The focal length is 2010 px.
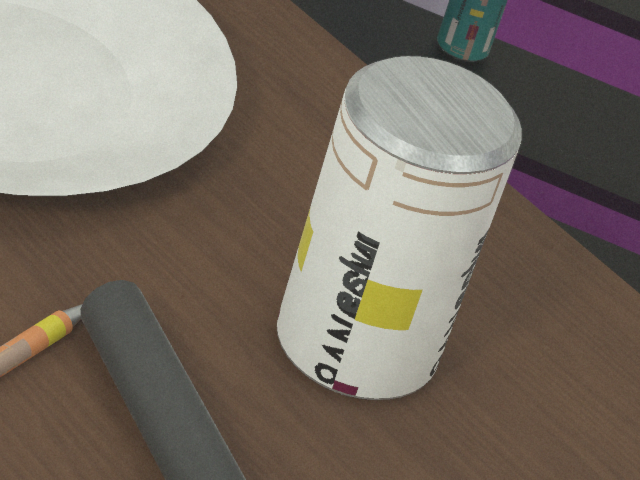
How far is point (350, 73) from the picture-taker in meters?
0.944

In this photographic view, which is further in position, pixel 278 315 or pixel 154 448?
pixel 278 315

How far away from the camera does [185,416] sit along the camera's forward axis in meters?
0.712

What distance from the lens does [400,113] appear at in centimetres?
71.4

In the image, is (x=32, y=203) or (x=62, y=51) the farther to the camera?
(x=62, y=51)

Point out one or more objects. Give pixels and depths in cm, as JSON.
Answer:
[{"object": "can", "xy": [396, 225], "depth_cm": 71.8}]

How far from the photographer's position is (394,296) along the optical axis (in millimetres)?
738

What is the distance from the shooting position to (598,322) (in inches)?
33.32

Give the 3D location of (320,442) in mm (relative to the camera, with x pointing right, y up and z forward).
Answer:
(0, -76, 754)

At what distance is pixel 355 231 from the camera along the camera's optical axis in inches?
28.61

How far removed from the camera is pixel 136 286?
2.503 ft

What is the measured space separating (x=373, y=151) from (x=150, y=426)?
0.413 feet

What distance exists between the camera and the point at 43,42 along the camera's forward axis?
89.9 cm

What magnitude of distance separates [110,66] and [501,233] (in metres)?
0.189

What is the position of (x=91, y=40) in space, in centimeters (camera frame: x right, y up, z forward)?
(-10.3, 9.0, 90.9)

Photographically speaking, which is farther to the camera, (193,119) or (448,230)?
(193,119)

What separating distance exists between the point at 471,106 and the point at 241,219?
0.495 feet

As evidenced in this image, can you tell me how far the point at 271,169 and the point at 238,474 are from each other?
0.681 feet
